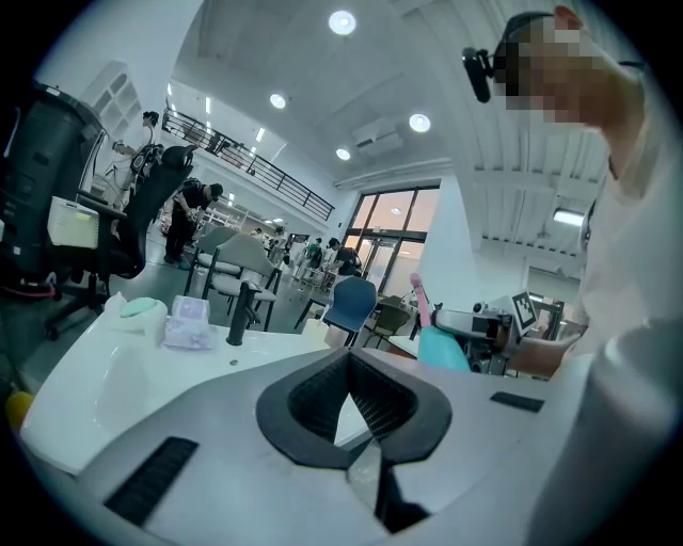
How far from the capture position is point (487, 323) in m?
0.170

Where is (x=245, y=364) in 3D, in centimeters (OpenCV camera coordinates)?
(-24.9, 23.8, 33.6)

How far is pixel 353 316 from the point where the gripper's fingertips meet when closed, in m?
1.447

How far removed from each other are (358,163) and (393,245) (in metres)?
3.776

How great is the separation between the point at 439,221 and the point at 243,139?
751.7cm

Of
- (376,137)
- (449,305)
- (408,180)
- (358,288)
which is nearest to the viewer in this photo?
(358,288)

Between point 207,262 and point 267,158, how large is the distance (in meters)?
6.532

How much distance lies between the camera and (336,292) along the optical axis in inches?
63.32

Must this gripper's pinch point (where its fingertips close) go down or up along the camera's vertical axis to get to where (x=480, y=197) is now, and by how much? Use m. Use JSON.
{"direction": "up", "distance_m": 1.056}

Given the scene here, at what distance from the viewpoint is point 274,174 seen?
5.250 meters

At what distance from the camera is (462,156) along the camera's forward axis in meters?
1.234

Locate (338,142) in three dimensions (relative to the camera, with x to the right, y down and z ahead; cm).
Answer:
(-21.8, -475.6, 507.4)

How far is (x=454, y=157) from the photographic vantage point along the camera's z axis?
1299 mm

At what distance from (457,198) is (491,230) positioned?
1524mm

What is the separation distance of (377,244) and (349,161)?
3689 millimetres

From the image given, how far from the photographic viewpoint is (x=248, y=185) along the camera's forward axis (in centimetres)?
453.8

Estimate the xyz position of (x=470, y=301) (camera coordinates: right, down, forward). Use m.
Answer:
(2.547, 0.636, 2.770)

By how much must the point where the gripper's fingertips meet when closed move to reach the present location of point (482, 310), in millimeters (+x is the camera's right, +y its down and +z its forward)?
(225, 16, 110)

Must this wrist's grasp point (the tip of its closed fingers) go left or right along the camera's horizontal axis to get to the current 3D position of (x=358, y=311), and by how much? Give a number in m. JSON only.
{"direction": "right", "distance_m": 0.119}

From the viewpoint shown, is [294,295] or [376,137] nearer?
[294,295]

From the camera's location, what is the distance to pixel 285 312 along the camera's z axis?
7.429ft

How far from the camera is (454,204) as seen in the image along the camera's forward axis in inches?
137.40

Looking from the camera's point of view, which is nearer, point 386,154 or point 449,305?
point 449,305

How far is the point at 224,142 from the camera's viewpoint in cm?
392.6

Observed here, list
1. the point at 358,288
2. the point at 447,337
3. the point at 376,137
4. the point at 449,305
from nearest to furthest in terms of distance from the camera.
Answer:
the point at 447,337
the point at 358,288
the point at 449,305
the point at 376,137

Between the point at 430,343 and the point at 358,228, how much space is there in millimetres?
6112

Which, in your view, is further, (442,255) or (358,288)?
(442,255)
